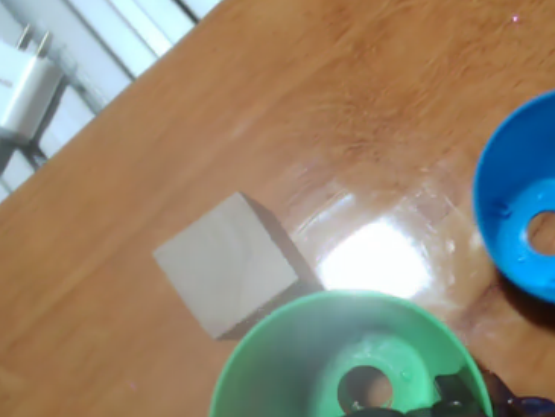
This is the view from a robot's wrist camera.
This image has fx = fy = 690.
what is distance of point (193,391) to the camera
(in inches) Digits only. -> 13.7
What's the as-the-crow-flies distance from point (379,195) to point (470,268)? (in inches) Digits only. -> 2.3
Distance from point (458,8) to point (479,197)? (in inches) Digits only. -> 5.5
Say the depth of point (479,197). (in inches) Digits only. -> 9.6
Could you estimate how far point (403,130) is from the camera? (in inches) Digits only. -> 13.4
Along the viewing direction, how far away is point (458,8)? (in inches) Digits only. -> 13.5
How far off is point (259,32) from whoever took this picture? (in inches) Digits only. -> 14.5
